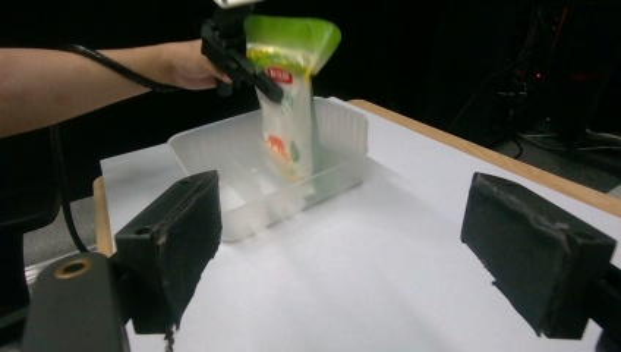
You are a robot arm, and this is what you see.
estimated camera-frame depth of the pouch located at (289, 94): 14.7 inches
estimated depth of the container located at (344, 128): 18.0 inches
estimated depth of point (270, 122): 16.6 inches
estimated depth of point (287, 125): 15.4 inches
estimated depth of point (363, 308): 11.2 inches
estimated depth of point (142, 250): 2.4 inches
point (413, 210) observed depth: 15.5 inches
